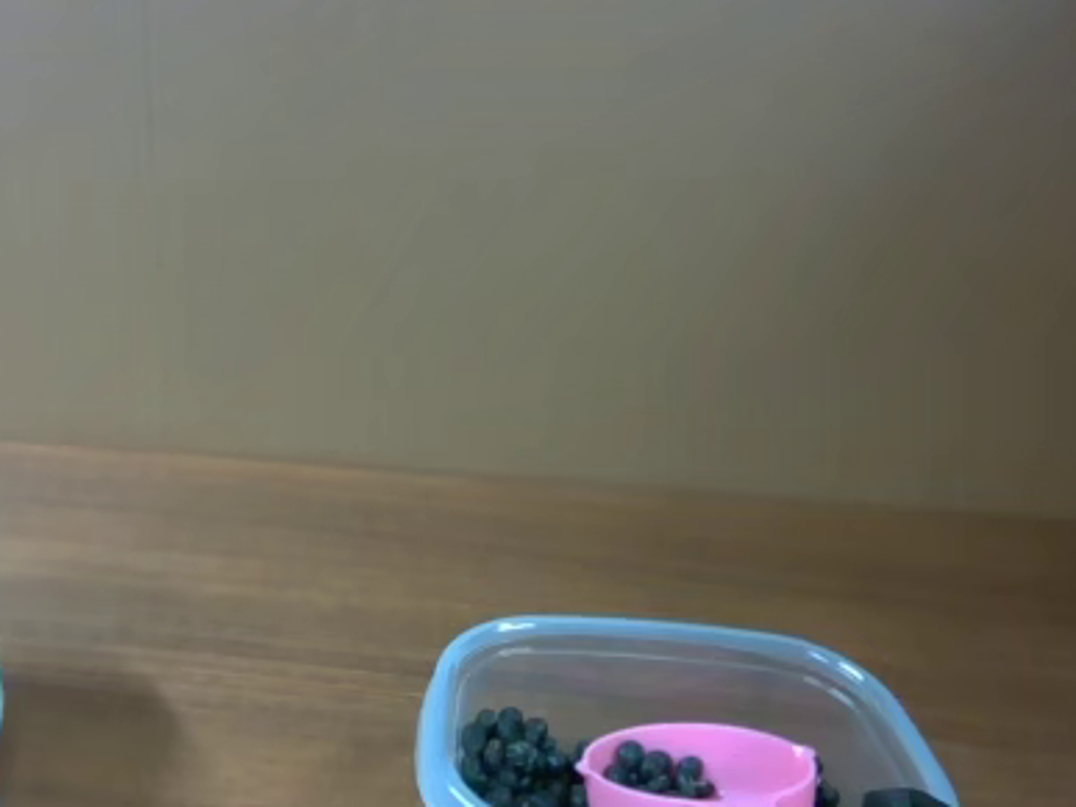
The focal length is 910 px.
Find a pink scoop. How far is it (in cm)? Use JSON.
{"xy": [760, 766], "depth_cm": 31.4}
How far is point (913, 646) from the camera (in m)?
0.471
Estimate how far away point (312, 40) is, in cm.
52.6
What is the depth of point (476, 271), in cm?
57.8
